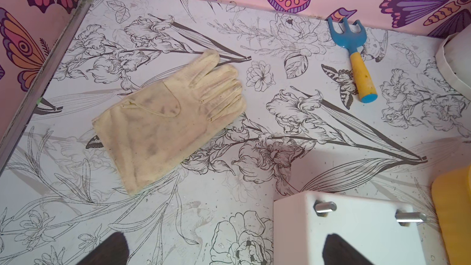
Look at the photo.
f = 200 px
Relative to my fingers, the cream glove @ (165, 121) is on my left.
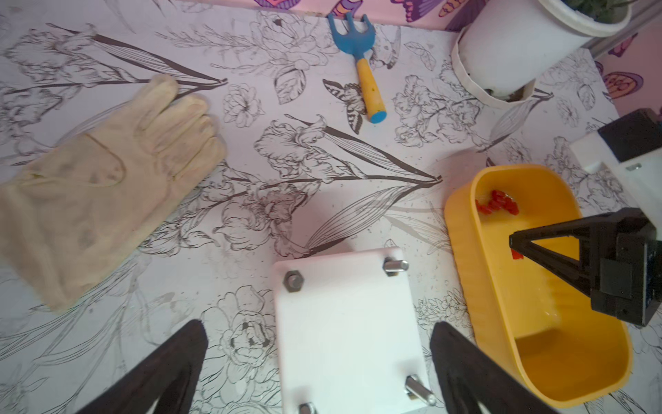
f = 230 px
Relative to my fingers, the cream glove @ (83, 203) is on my left.
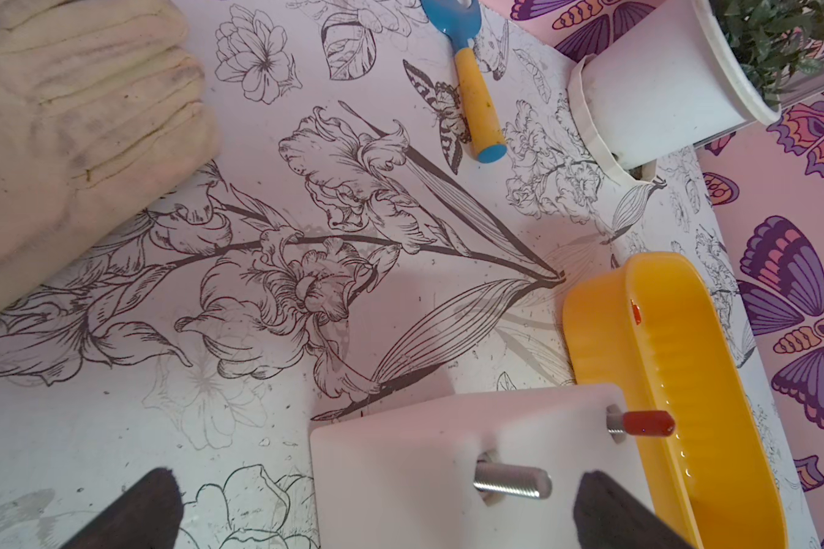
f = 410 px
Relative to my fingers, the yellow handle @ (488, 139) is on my right.
